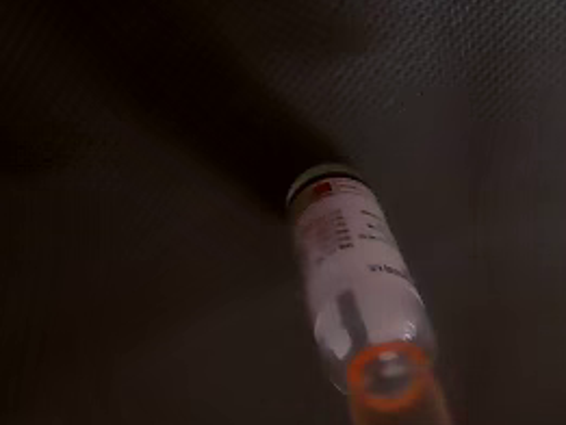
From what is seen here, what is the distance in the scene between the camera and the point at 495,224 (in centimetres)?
14.9

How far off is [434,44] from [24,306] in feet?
0.297

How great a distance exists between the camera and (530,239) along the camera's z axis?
152 mm

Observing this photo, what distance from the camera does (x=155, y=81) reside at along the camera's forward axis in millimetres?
126

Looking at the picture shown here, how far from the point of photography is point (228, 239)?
147 millimetres

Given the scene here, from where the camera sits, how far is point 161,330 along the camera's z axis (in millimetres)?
158

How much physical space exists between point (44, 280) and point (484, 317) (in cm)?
9.3

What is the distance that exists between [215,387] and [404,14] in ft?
0.307

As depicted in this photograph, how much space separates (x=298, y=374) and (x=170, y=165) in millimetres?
62

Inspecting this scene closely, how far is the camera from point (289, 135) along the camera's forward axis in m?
0.136

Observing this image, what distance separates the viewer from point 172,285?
0.151 m

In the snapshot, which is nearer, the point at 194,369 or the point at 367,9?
the point at 367,9

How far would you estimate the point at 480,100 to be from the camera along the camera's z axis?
0.434 ft

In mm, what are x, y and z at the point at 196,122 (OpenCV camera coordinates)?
(-15, -15, 132)

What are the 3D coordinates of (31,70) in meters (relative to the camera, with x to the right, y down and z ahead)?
(-0.039, -0.022, 0.124)

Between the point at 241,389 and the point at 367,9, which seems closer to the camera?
the point at 367,9
